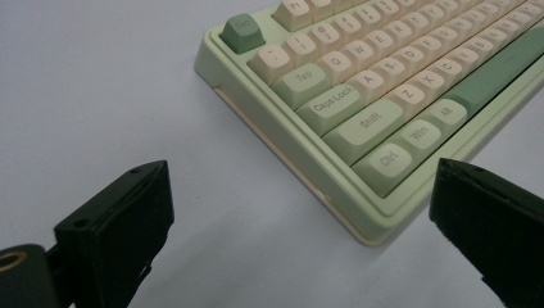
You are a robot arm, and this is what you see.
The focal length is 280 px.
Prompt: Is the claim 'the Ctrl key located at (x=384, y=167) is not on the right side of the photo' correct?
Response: No.

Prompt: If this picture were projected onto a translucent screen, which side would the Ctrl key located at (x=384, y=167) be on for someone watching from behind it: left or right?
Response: Left.

